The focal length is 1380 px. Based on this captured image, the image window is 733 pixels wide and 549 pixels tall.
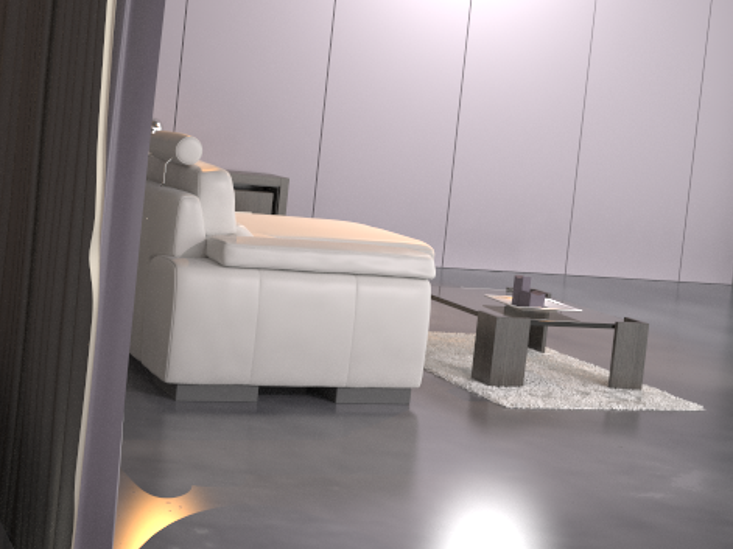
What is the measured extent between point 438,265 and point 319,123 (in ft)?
4.37

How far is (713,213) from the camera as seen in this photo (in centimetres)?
1044

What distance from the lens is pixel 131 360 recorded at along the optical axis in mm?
5132

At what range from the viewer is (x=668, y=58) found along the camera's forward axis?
10.1m

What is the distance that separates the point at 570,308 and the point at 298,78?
3793mm

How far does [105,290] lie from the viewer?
280 cm

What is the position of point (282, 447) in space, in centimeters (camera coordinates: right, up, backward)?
(-25, -50, -407)

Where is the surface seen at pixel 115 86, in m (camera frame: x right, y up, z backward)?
(-0.50, 0.37, -2.72)

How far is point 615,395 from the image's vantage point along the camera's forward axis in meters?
5.40

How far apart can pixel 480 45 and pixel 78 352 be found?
24.2ft

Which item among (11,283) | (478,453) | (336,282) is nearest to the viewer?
(11,283)

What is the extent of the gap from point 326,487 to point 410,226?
5.84 m

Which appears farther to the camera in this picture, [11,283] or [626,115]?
[626,115]

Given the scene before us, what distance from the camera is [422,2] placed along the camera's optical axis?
923 centimetres

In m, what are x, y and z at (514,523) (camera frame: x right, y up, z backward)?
(0.38, -0.63, -3.55)

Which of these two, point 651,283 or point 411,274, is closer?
point 411,274

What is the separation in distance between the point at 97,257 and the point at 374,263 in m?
2.43

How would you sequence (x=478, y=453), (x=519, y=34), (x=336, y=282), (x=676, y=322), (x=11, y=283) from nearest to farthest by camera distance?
(x=11, y=283) → (x=478, y=453) → (x=336, y=282) → (x=676, y=322) → (x=519, y=34)

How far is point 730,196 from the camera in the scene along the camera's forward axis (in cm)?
1048

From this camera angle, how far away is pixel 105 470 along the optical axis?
9.41 feet

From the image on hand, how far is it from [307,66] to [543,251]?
2244mm

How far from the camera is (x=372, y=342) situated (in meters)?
4.74

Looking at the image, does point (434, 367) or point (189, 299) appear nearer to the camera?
point (189, 299)
